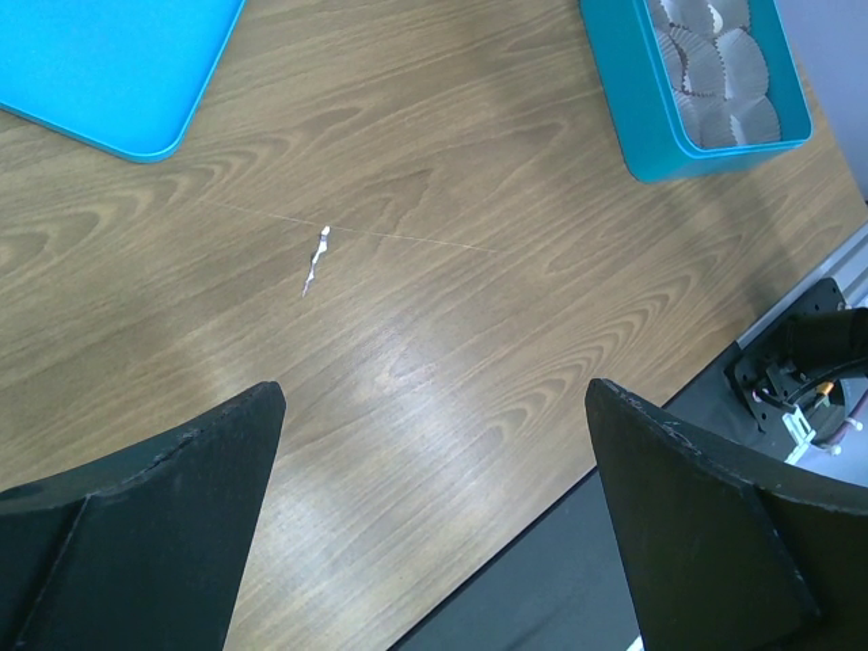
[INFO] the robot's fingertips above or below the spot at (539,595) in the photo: above
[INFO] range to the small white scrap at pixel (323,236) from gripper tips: 8.6 inches
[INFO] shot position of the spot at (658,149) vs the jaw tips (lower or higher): higher
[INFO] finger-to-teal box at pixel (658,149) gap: 14.8 inches
